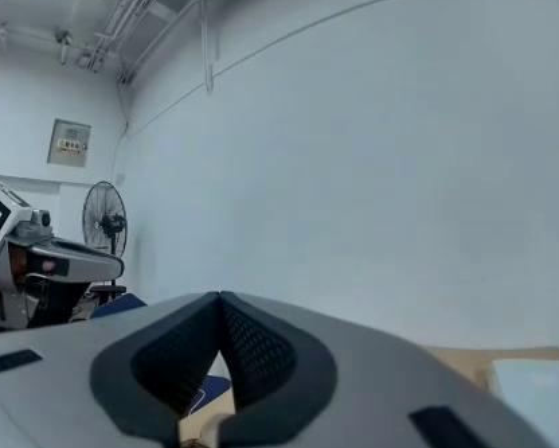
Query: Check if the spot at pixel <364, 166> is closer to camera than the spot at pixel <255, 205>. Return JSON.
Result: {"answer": true}
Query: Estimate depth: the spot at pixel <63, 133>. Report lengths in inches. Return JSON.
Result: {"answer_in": 51.2}
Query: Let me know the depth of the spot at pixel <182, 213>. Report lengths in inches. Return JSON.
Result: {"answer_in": 50.9}
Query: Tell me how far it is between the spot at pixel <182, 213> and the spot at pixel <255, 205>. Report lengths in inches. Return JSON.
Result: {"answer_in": 25.0}
